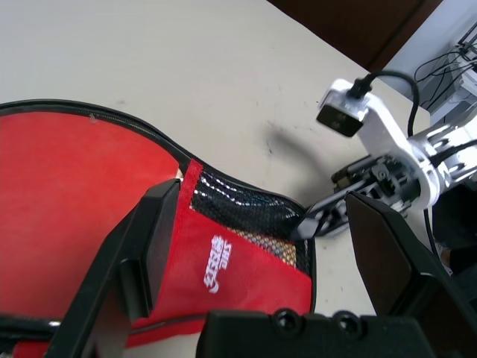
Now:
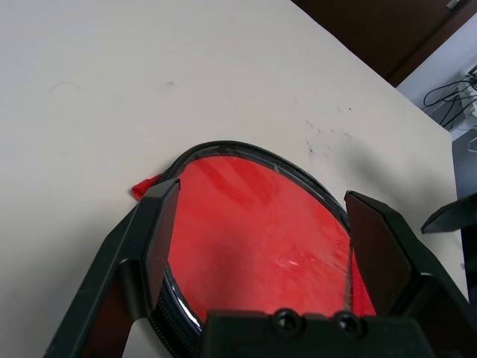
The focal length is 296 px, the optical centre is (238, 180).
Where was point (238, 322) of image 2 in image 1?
on the gripper
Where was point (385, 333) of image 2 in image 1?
on the gripper
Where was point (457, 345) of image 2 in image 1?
on the gripper
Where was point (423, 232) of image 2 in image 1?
hidden
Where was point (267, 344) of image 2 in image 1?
on the gripper
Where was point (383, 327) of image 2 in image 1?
on the gripper
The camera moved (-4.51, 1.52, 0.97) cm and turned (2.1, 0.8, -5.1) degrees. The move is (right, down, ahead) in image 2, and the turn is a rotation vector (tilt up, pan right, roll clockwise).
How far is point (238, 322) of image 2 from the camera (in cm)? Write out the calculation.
In image 1: it moves with the camera, so can't triangulate
Depth ~ 5.9 cm
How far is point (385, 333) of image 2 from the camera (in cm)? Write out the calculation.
In image 1: it moves with the camera, so can't triangulate
Depth ~ 5.8 cm
